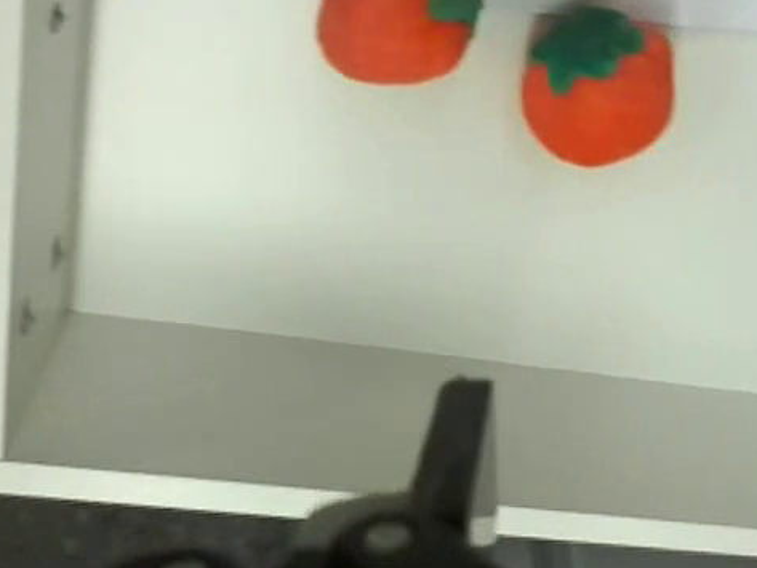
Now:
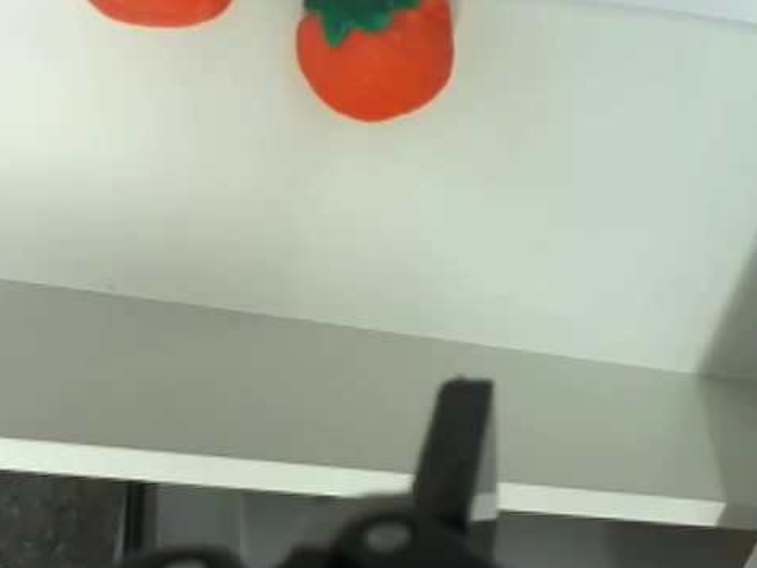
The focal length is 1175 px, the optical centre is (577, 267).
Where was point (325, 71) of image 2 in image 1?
[551, 119]
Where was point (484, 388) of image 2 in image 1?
on the gripper
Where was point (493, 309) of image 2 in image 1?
[711, 350]
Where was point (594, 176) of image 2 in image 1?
out of view
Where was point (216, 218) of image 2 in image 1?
[442, 267]
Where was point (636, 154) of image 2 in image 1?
out of view
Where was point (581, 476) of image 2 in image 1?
out of view
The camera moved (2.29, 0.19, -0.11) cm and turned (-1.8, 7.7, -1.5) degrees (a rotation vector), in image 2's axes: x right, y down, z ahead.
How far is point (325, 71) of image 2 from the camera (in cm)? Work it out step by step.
Same point in image 1: (551, 119)
Lens distortion: small
Without the rotation = (551, 119) rotated by (1.8, -7.7, 1.5) degrees = (396, 77)
Parallax in x = 396 - 325 = 71 px
Pixels from centre = 396 - 577 = -181 px
Depth = (focal length * move right - pixels from centre * move ahead) / parallax = (1175 * 2.29 - (-181) * (-0.11)) / 71 = (2690.75 - 19.91) / 71 = 2670.84 / 71 = 37.6 cm
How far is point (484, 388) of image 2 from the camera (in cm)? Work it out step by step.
Same point in image 1: it moves with the camera, so can't triangulate
Depth by eye ≈ 15.0 cm
